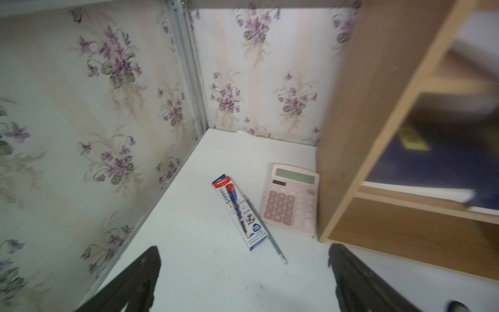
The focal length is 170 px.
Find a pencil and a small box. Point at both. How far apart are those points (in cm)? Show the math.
Pencil: at (278, 249), depth ≈ 36.2 cm
Small box: at (252, 231), depth ≈ 37.8 cm
Offset across the image ≈ 6.1 cm
Depth offset = 37.8 − 36.2 = 1.6 cm
Total distance = √(offset across the image² + depth offset²) = √(6.1² + 1.6²) = 6.3 cm
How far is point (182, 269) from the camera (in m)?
0.348
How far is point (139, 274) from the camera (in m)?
0.077
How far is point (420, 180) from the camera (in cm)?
24.1
